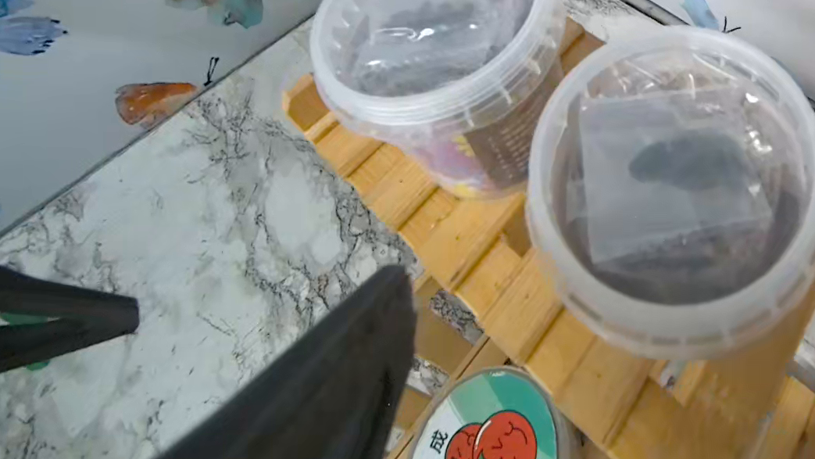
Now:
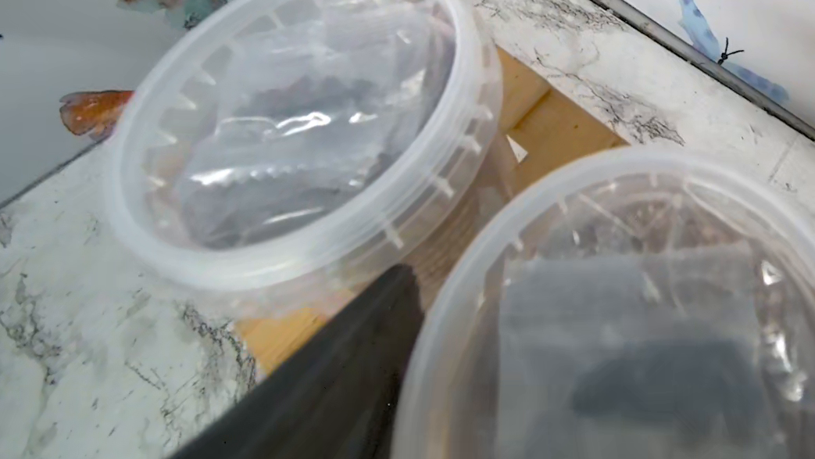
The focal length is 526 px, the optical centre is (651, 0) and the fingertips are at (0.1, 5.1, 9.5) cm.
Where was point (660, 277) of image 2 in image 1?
[680, 103]
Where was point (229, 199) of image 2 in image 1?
[391, 76]
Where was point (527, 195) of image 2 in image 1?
[590, 59]
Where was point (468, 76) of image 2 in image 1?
out of view
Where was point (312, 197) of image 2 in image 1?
[449, 73]
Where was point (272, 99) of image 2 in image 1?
[406, 17]
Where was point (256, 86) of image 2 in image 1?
[393, 9]
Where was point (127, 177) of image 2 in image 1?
[320, 64]
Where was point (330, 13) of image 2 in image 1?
out of view
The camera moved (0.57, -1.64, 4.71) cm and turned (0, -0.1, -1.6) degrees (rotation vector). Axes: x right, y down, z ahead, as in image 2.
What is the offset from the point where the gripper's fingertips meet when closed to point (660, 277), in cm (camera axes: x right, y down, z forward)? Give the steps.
Match in image 1: (680, 103)
Lens distortion: small
Without the rotation = (680, 103) rotated by (0, 0.1, 1.6) degrees = (678, 104)
Shift in y = 104 - 277 = -173 px
Pixels from centre = 104 - 0 = 104 px
Depth = (focal length * move down - pixels from centre * move ahead) / shift = (526 * (-1.64) - 104 * 4.71) / (-173) = (-862.64 - 489.84) / (-173) = -1352.48 / (-173) = 7.8 cm
Right of the camera: about 0.1 cm
Down from the camera: about 3.8 cm
Offset = (right, down, depth) - fingertips = (0.1, 3.8, 7.8) - (0.1, 5.1, 9.5) = (0.0, -1.3, -1.7) cm
Between the fingers? no
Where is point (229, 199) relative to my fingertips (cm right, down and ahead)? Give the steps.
Match in image 1: (391, 76)
Lens distortion: small
Without the rotation = (391, 76) rotated by (0, 0.1, 1.6) degrees = (390, 69)
Shift in x = 390 - 229 = 161 px
Pixels from centre = 390 - 651 = -261 px
Depth = (focal length * move right - pixels from centre * move ahead) / shift = (526 * 0.57 - (-261) * 4.71) / 161 = (299.82 - (-1229.31)) / 161 = 1529.13 / 161 = 9.5 cm
Right of the camera: about -7.7 cm
Down from the camera: about 3.4 cm
Offset = (right, down, depth) - fingertips = (-7.7, 3.4, 9.5) - (0.1, 5.1, 9.5) = (-7.8, -1.7, 0.0) cm
Between the fingers? no
